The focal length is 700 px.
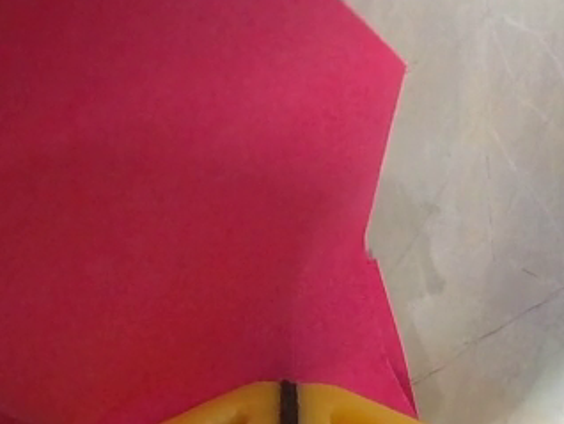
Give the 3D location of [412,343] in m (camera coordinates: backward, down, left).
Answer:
(-0.115, 0.021, -0.021)

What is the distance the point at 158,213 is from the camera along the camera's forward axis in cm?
7.1

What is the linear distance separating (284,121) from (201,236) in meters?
0.016

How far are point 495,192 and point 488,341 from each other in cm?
3.3

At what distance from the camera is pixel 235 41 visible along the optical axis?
0.228 feet

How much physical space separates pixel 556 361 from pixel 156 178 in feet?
0.403

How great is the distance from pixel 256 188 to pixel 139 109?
0.060 feet

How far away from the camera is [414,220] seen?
4.10 inches

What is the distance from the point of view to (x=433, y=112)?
0.322ft

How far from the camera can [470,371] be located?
0.435 ft

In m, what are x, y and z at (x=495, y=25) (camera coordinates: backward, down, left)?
(-0.101, -0.027, -0.032)

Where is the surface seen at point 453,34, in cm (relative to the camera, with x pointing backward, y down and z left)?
(-9.5, -2.5, -2.4)

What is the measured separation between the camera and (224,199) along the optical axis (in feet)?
0.248

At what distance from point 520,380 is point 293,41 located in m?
0.105

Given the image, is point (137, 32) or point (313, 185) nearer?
point (137, 32)

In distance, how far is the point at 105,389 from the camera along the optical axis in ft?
0.244

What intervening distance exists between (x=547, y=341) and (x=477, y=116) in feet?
0.226

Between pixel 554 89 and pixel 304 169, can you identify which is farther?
pixel 554 89

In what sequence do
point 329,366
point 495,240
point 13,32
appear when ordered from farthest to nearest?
1. point 495,240
2. point 329,366
3. point 13,32

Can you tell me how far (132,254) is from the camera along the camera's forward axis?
0.231ft

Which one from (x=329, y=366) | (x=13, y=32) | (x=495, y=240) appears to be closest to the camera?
(x=13, y=32)

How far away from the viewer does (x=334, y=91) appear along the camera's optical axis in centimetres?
8.2

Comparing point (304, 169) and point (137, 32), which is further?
point (304, 169)
